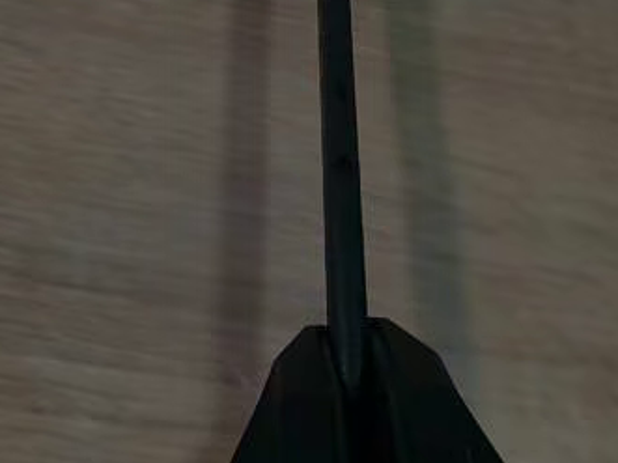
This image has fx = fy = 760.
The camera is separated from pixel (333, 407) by 3.1 inches.
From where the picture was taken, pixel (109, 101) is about 6.1 inches away.
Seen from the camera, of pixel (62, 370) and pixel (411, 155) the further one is pixel (411, 155).
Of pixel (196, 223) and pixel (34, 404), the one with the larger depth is pixel (196, 223).
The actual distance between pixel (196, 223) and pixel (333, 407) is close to 2.8 inches.
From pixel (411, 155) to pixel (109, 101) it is 2.5 inches.
